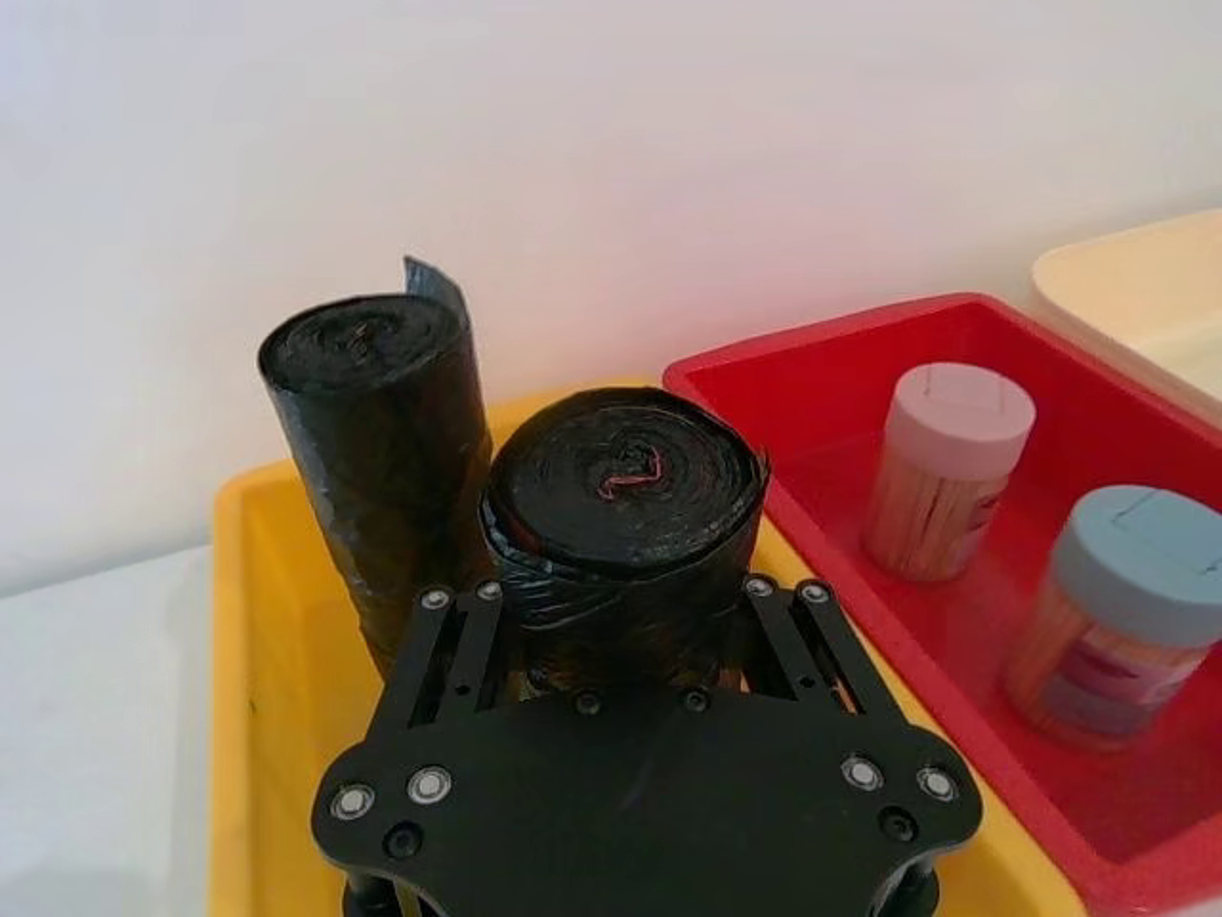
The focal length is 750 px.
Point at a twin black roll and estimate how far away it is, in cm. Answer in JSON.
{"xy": [373, 430], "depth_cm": 17.5}
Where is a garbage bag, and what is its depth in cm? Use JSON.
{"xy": [621, 488], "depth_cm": 13.9}
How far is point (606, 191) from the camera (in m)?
0.356
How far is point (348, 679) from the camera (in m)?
0.319
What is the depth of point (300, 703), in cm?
29.3
